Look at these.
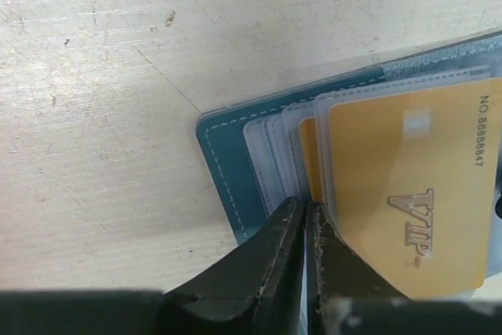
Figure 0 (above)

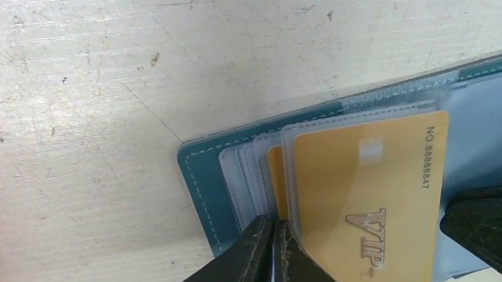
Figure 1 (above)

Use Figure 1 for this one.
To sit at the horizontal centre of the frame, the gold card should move left.
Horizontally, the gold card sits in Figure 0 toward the right.
